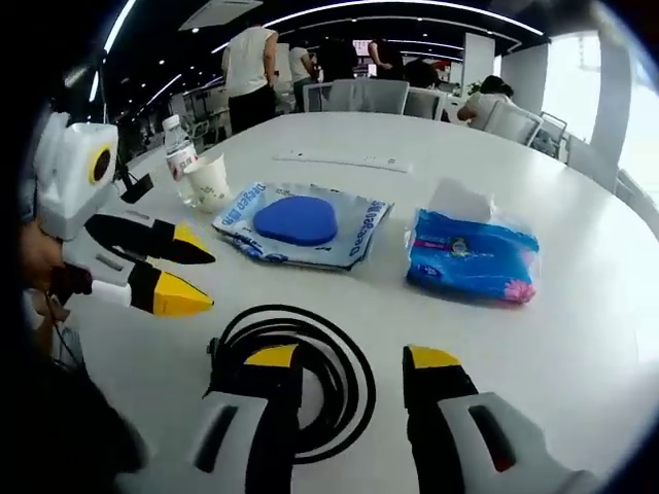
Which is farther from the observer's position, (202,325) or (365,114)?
(365,114)

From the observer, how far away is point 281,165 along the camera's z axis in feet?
1.403

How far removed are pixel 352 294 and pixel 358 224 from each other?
0.294 ft

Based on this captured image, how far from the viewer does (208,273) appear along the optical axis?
222 millimetres

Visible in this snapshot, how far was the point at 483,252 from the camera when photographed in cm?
17.9

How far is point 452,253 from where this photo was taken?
18.8 cm

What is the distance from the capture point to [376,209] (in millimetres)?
260

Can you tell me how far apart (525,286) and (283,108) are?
10.871 ft

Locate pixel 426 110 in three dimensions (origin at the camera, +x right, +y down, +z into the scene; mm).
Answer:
(479, -838, 1028)

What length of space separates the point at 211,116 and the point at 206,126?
240mm

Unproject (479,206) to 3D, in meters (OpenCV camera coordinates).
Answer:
(0.118, -0.040, 0.164)

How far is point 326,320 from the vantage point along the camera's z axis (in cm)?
17.1

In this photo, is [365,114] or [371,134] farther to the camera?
[365,114]

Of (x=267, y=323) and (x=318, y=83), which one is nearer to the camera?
(x=267, y=323)

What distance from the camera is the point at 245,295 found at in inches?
7.82

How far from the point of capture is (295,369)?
9.0cm

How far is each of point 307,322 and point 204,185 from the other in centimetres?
26.4
